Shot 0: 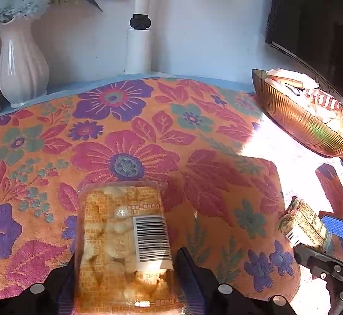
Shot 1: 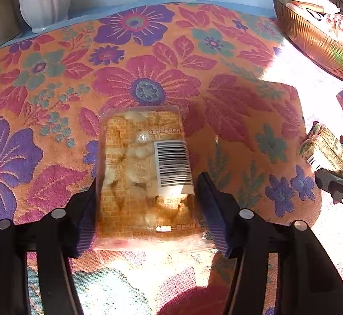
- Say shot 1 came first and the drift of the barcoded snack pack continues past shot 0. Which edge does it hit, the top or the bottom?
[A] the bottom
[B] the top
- A
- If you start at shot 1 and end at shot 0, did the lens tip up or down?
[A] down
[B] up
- B
